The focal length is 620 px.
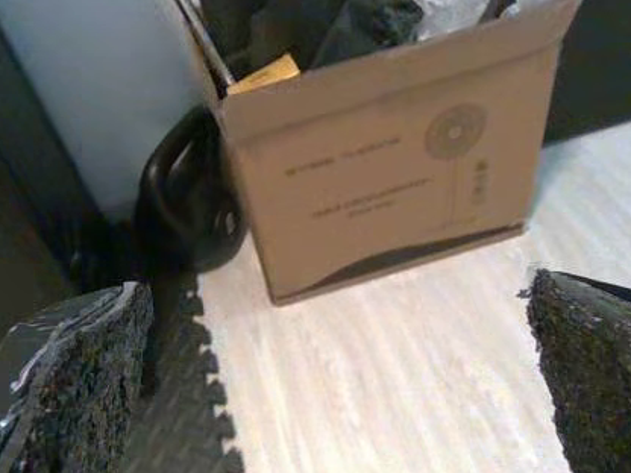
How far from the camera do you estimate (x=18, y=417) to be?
0.207ft

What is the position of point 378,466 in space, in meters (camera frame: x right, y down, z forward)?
(0.076, 0.281, 0.757)

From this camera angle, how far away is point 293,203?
81.0cm

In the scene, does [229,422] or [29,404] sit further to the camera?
[229,422]

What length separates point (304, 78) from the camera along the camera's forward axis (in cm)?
67.4

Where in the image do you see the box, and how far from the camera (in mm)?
(398, 134), 777 mm

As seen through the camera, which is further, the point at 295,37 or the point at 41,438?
the point at 295,37

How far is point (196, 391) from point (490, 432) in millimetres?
388

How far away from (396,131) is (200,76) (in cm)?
25.5

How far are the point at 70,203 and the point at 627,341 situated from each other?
2.749 ft

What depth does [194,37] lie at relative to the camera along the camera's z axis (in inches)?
30.76

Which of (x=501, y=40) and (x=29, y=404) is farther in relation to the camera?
(x=501, y=40)

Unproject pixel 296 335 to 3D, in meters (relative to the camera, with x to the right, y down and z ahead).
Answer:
(-0.029, 0.146, 0.906)

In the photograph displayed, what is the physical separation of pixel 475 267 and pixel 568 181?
24.3cm

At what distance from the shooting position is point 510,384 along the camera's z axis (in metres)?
0.81

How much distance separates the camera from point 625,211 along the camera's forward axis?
981 millimetres

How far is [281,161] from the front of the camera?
0.76 meters

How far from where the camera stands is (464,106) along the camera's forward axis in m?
0.78
